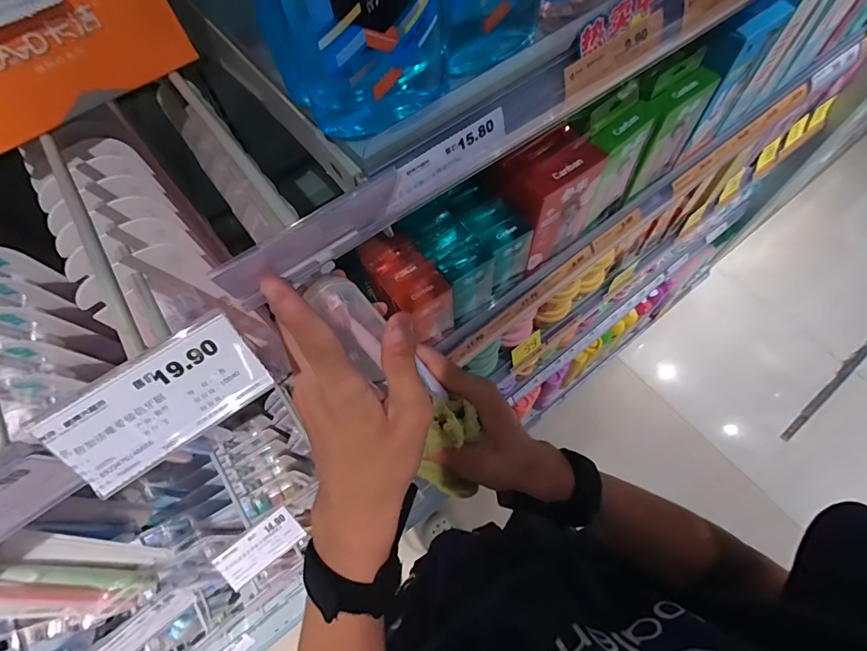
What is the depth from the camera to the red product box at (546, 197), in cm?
47.0
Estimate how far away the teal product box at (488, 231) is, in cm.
49.0
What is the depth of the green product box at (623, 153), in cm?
48.8
